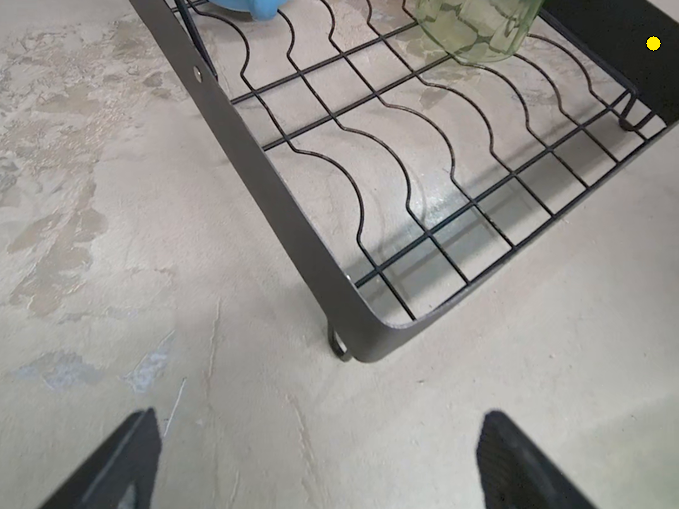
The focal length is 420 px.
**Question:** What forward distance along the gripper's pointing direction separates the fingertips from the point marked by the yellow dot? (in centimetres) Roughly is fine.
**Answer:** Approximately 24 centimeters.

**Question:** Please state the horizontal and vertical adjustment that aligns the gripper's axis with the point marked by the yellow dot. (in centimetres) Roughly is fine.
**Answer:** 23 centimeters right / 4 centimeters up.

